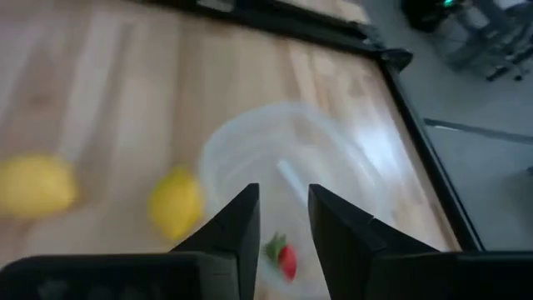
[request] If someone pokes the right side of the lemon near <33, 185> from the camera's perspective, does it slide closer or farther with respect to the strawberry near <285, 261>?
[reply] farther
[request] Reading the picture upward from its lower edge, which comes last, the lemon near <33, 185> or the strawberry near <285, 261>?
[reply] the lemon
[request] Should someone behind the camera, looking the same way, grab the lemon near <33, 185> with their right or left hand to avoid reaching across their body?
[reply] left
